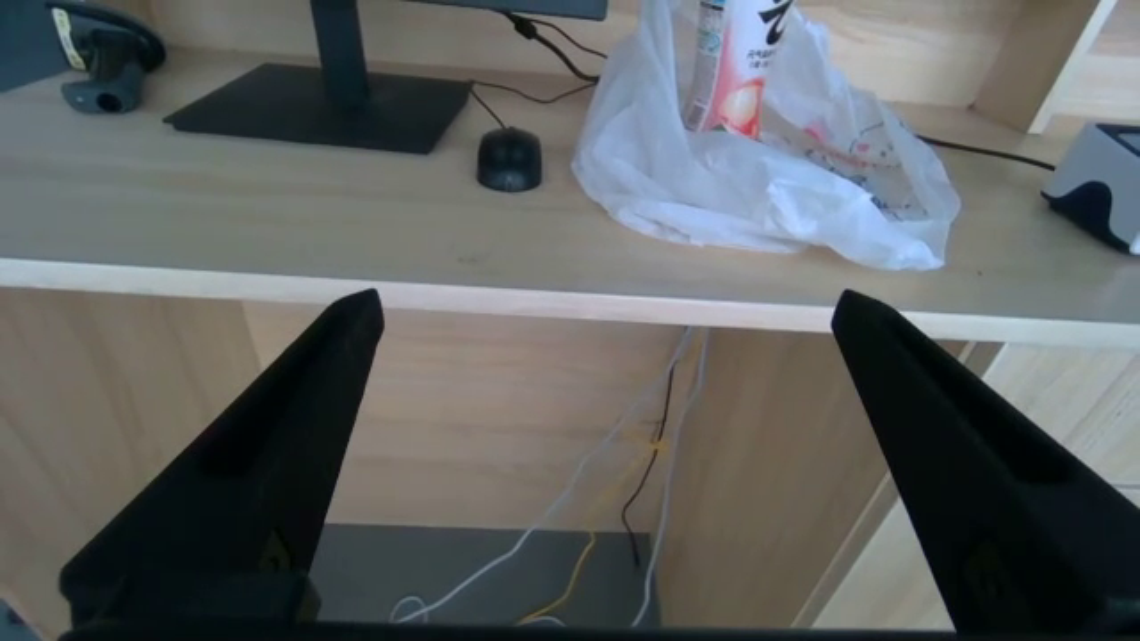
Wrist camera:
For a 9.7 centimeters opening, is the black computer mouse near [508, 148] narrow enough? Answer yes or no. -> Yes.
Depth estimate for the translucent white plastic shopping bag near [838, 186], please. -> 34.3 centimeters.
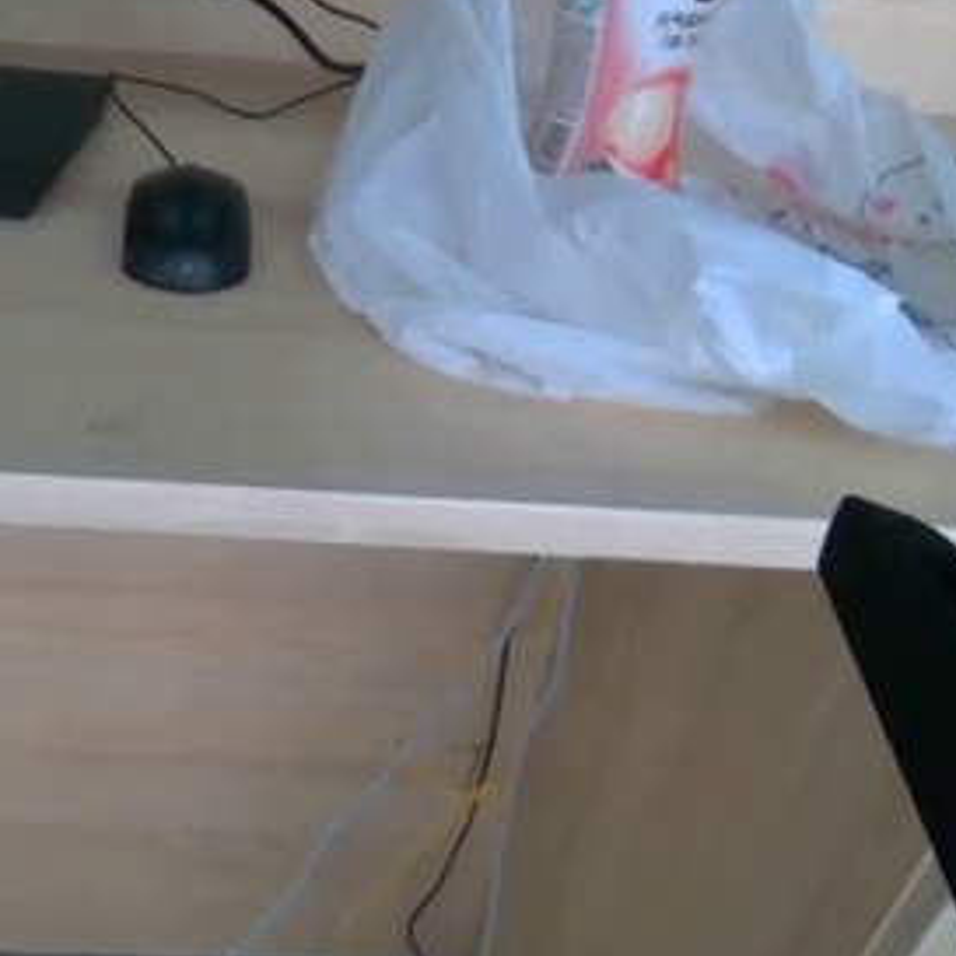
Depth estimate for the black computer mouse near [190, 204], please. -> 46.0 centimeters.
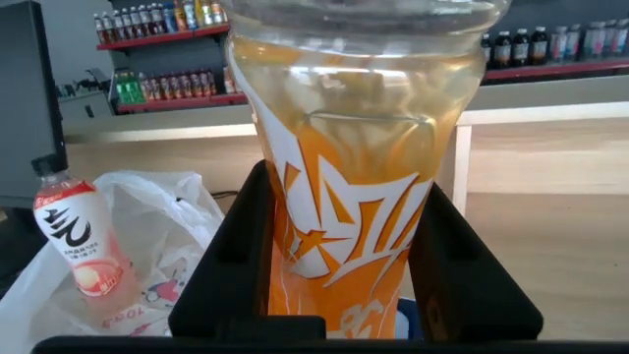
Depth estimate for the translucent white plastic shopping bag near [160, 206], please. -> 46.5 centimeters.
